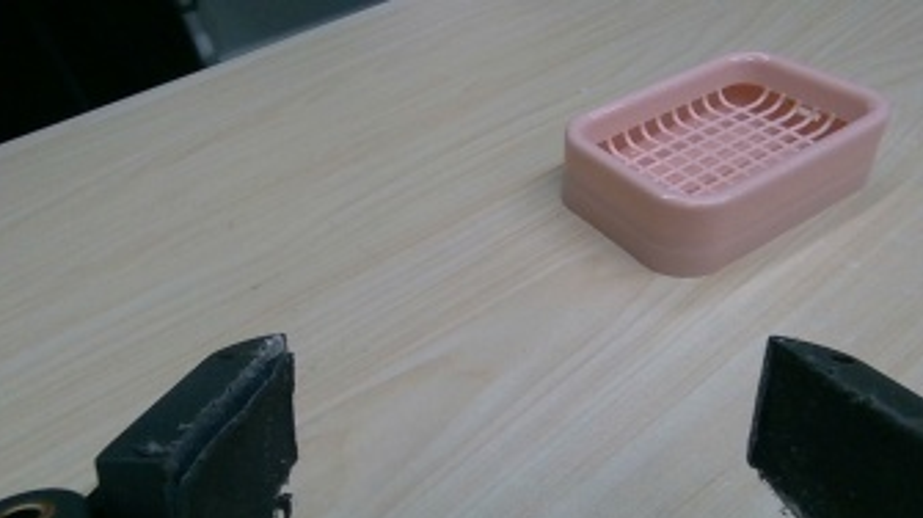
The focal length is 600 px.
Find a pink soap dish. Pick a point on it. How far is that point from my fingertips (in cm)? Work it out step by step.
Where the fingertips would meet: at (522, 370), depth: about 11.4 cm
Pink soap dish: at (717, 158), depth: about 26.4 cm
Ahead = object depth - fingertip depth = 26.4 - 11.4 = 15.0 cm
Right of the fingertips: about 9.9 cm
Down from the fingertips: about -8.4 cm
Straight-line distance = sqrt(ahead^2 + right^2 + down^2) = sqrt(15.0^2 + 9.9^2 + (-8.4)^2) = 19.8 cm
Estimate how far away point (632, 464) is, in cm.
18.6
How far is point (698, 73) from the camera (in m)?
0.278
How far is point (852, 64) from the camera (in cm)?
33.3
